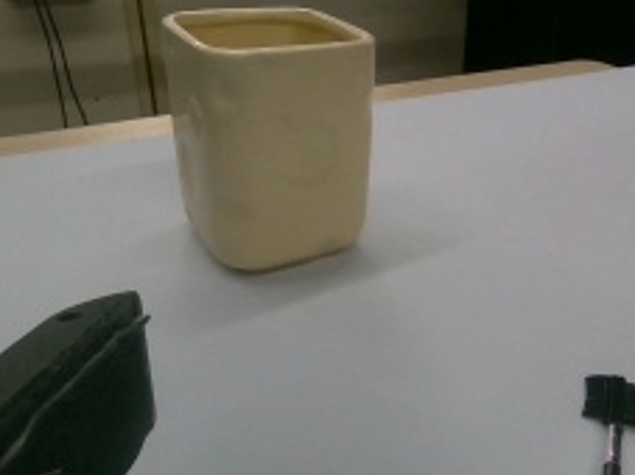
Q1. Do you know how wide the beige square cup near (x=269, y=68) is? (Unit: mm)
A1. 91

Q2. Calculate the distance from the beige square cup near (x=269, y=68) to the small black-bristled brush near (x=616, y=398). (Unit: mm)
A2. 191

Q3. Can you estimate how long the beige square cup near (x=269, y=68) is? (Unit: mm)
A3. 134

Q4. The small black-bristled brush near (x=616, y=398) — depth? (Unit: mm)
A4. 240

